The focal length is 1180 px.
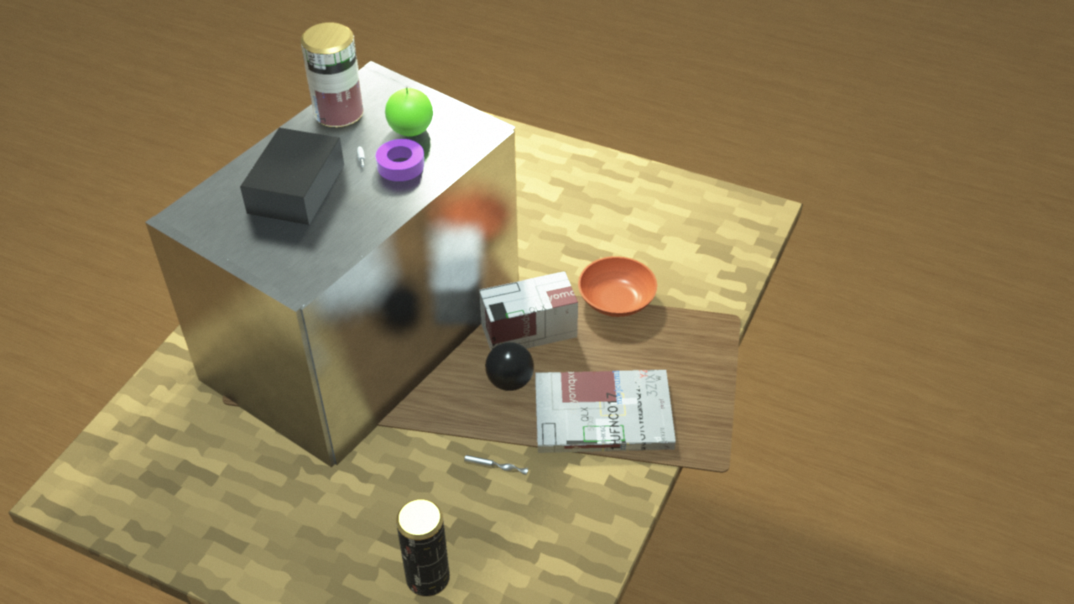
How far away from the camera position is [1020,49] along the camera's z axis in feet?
11.550

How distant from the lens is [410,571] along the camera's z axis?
4.492 feet

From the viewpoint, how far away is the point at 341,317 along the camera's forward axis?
139.4cm

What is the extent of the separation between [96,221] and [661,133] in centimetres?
151.5

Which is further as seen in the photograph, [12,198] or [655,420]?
[12,198]

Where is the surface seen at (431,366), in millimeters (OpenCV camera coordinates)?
(-146, 89, 1635)

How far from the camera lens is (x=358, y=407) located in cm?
151.9

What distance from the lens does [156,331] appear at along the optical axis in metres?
2.767

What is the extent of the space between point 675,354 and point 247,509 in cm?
61.7

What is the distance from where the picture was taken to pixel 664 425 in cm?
155.5

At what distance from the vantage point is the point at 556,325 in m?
1.652

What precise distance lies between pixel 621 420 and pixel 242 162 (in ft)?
1.948

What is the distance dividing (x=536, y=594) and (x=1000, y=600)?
1264mm

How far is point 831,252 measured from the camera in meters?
2.934

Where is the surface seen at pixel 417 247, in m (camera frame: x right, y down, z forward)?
(-0.149, -0.068, 1.466)

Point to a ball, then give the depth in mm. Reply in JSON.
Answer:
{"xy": [509, 366], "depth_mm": 1571}

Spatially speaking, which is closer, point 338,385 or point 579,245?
point 338,385

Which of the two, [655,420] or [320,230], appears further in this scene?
[655,420]
